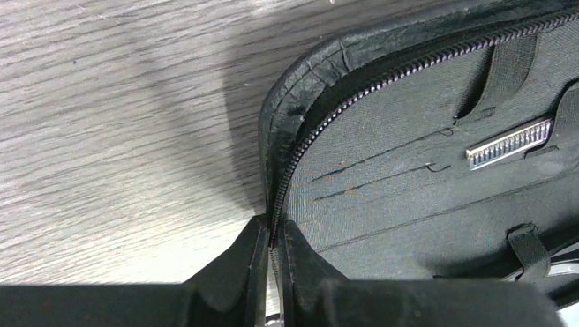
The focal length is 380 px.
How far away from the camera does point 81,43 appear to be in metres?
0.091

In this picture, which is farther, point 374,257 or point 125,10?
point 374,257

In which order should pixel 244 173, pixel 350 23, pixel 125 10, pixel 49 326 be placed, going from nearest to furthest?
pixel 49 326
pixel 125 10
pixel 350 23
pixel 244 173

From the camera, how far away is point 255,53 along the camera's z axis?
107 millimetres

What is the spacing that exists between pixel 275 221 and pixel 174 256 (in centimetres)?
5.0

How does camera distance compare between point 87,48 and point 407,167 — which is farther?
point 407,167

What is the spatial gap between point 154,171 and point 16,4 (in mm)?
58

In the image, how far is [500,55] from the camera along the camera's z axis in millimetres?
125

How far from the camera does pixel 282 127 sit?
0.122 meters

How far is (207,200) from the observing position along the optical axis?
0.461ft

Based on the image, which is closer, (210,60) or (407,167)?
(210,60)

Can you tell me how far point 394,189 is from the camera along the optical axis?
0.520 ft

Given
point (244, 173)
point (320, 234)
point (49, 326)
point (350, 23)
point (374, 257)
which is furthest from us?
point (374, 257)

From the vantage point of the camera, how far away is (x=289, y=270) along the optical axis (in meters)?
0.090

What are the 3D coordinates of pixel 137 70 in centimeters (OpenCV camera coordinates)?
(-4.0, -2.5, 10.0)

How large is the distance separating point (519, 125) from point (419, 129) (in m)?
0.048

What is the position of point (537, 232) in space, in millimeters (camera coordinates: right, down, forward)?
(136, 38, 211)

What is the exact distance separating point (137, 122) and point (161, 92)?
0.040ft

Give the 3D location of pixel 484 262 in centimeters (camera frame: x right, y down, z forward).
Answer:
(10.8, 5.5, 21.3)

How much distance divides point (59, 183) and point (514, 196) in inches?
7.68

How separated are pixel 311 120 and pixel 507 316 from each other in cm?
9.1

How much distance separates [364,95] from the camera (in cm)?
11.2

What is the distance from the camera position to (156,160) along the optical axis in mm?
121
